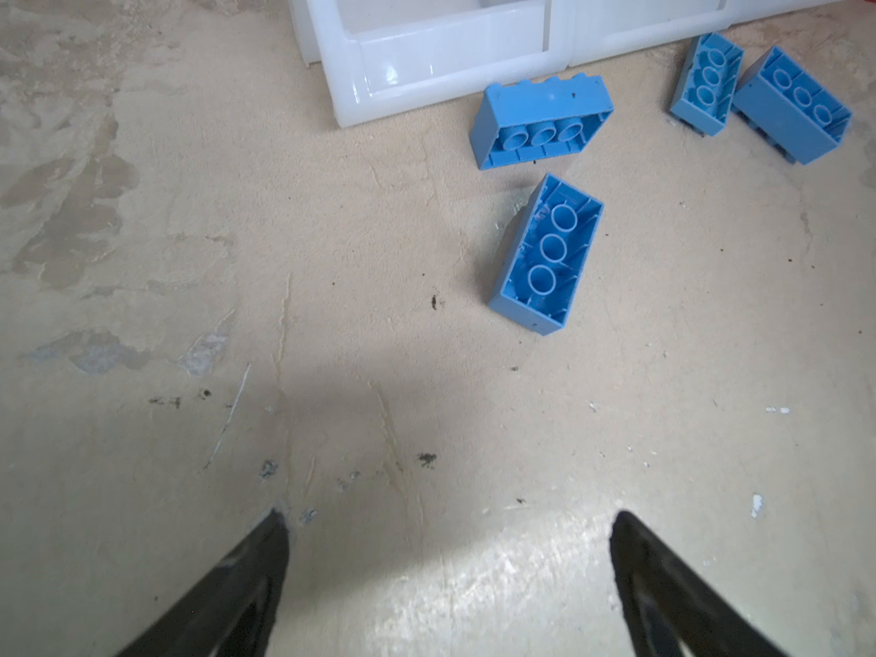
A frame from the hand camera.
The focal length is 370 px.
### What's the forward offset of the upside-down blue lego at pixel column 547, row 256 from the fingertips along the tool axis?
11cm

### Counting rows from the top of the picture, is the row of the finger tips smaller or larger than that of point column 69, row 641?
smaller

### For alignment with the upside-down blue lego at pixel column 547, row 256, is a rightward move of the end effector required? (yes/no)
yes

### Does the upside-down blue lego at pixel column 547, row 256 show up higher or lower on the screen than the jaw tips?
higher

